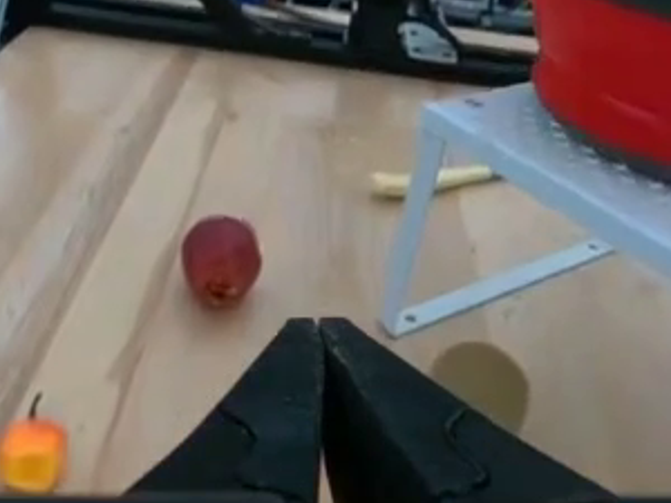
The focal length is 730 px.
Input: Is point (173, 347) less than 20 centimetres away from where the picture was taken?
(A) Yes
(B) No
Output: B
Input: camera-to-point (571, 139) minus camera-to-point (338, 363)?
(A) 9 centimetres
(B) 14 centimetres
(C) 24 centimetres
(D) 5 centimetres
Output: C
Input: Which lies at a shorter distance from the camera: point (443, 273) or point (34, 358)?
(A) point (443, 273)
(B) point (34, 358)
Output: B
